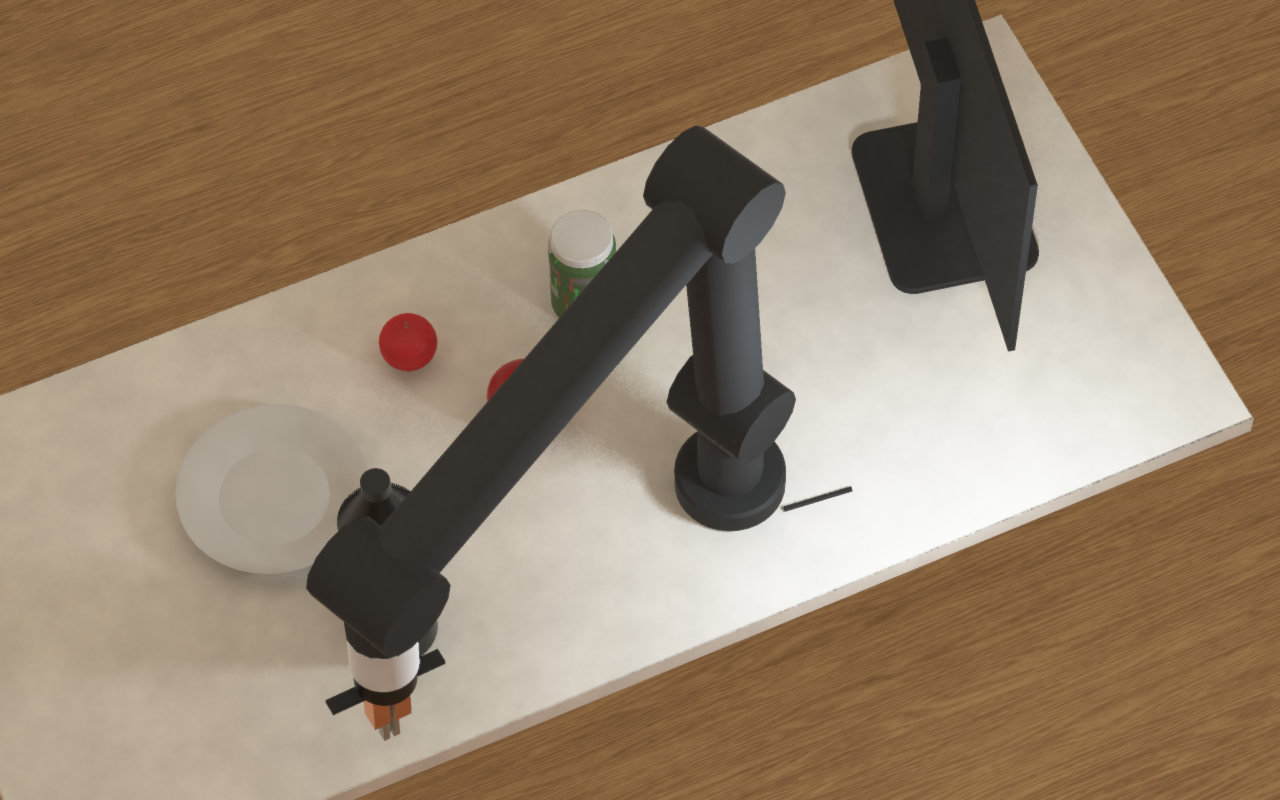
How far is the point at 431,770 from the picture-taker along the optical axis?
4.984m

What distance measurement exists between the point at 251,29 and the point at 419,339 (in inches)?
61.72

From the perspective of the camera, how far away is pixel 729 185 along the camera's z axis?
354.2 centimetres

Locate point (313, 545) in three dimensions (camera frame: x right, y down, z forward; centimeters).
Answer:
(-34.7, 15.5, 406.5)

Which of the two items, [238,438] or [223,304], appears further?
[223,304]

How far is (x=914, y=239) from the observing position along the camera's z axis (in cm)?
425.6

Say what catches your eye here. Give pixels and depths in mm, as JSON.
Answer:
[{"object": "plate", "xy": [267, 487], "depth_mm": 4111}]

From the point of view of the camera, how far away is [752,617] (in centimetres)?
402.7

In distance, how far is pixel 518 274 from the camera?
425.1 cm

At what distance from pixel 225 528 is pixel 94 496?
15.1 cm

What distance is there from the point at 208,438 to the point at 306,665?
0.951 feet

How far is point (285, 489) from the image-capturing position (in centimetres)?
410.9

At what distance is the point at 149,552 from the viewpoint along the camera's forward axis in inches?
160.49

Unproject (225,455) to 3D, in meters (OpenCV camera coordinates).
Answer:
(-0.448, 0.060, 4.126)

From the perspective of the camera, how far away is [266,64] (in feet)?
18.269

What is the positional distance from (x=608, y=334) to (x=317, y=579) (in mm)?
352

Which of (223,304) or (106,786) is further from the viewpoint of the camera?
(223,304)

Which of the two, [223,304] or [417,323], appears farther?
[223,304]
